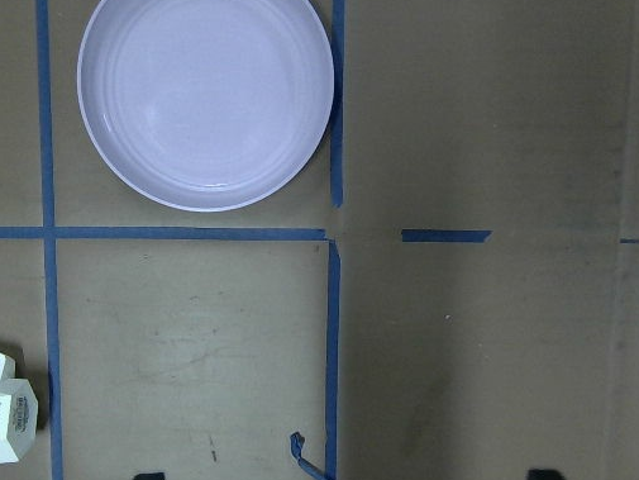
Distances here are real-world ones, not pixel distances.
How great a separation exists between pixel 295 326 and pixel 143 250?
0.471 ft

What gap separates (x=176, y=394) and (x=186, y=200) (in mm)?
169

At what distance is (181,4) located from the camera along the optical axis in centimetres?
47.2

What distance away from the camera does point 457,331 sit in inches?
19.60

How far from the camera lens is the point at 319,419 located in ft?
1.648

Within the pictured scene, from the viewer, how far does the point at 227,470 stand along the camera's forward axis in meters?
0.505

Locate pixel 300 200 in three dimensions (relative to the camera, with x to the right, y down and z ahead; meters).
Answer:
(-0.016, -0.033, 0.489)

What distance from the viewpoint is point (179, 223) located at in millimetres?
489

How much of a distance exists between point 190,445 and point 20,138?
29.6cm

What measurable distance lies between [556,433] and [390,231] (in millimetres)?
228

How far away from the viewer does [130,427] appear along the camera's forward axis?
1.644ft

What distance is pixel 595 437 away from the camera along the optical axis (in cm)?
50.5

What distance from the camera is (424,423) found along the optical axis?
50.3 cm

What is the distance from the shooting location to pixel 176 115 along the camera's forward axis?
1.571 ft

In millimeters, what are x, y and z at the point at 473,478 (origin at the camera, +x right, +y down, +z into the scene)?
(135, 208, 507)

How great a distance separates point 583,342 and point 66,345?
443 millimetres

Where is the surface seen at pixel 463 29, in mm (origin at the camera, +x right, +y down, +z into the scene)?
(116, -169, 481)

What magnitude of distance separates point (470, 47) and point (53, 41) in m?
0.338
